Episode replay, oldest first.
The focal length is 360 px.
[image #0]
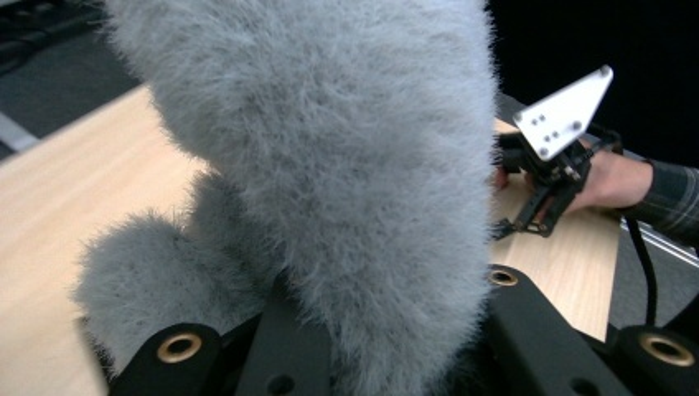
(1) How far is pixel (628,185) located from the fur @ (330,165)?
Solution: 420 millimeters
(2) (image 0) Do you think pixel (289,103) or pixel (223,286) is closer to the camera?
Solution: pixel (289,103)
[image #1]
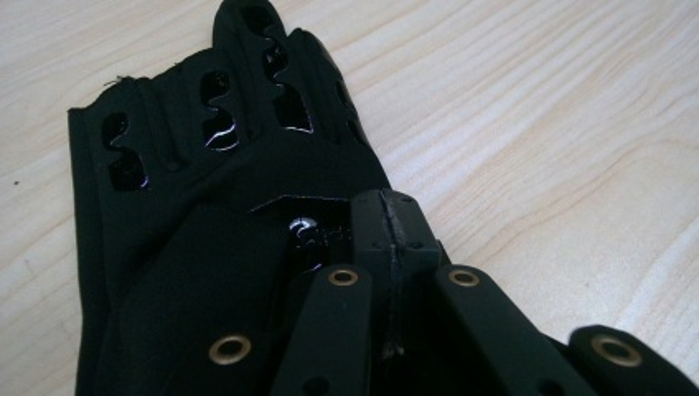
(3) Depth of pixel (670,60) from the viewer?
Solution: 151 millimeters
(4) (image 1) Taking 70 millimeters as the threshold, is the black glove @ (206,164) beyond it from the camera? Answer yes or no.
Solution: yes
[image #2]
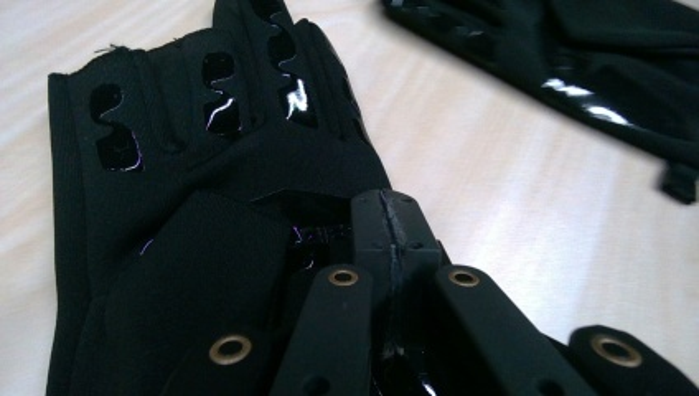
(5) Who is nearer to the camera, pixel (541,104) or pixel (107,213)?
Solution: pixel (107,213)
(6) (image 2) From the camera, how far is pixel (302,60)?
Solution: 125 millimeters
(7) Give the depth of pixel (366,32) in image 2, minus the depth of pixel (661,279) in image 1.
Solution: 47 millimeters
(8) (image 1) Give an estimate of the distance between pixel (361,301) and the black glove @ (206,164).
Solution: 74 millimeters
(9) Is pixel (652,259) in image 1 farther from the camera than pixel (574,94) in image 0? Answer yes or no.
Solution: no
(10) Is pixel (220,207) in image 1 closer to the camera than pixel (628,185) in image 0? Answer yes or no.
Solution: yes
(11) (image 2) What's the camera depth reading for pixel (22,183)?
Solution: 110 millimeters
